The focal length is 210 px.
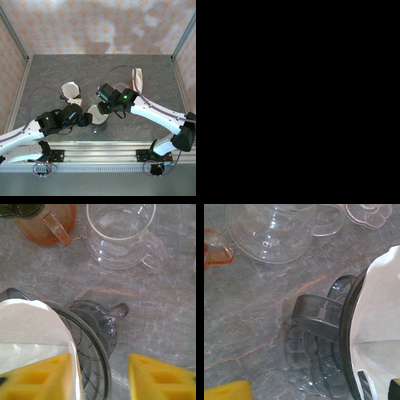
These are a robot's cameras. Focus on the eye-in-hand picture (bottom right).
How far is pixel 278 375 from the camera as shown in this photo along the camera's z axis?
0.247m

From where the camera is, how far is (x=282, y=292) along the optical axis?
0.272 meters

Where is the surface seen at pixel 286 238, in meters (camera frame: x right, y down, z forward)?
(-0.021, -0.085, 0.287)

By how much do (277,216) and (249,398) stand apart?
0.232 metres

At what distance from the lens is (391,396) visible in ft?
0.279

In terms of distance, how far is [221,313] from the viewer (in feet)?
0.804

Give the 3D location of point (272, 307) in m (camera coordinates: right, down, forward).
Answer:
(-0.037, 0.007, 0.264)

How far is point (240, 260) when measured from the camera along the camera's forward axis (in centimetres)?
26.6

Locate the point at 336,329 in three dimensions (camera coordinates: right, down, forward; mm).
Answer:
(17, 14, 104)

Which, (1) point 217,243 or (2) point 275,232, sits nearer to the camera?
(1) point 217,243

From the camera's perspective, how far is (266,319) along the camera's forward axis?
258 millimetres

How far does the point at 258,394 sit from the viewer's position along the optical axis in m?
0.236

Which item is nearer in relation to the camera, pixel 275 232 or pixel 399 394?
pixel 399 394

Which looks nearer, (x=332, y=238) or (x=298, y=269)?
(x=298, y=269)

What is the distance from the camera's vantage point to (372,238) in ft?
1.115

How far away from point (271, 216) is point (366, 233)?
0.158 m

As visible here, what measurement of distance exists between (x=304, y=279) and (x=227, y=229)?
0.115 meters

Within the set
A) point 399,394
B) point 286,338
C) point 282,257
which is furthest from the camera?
point 282,257

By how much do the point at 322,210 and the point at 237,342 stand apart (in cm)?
22.7

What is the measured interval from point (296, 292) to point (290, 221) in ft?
0.294

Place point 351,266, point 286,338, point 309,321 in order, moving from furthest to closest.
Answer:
point 351,266 → point 286,338 → point 309,321

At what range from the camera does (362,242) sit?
0.331 metres

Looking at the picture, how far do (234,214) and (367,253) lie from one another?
0.659 ft
